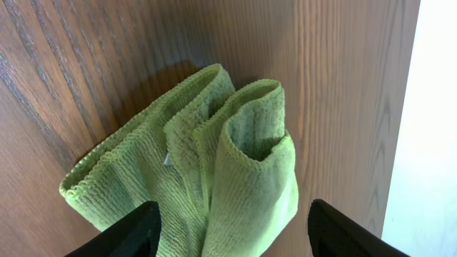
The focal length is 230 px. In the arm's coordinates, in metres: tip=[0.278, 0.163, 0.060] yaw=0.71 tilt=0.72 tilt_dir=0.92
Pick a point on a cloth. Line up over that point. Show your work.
Cloth: at (224, 193)
Spot straight below the gripper: (173, 168)
Error right in the picture ≈ 0.017 m
Error up in the picture ≈ -0.011 m
Picture right, in the arm's axes = (cos(yaw), sin(yaw)) = (cos(0.71), sin(0.71)) = (0.758, 0.652)
Picture up, in the arm's axes = (-sin(yaw), cos(yaw)) = (-0.652, 0.758)
Move = error right · picture right + error up · picture up = 0.017 · (0.758, 0.652) + (-0.011) · (-0.652, 0.758) = (0.020, 0.003) m
Goal = tip + move = (0.278, 0.163) + (0.020, 0.003) = (0.298, 0.166) m
Distance to move = √(0.020² + 0.003²) = 0.02022 m
Lined up before moving (within 0.02 m)? 0.02022 ≥ 0.02, so no
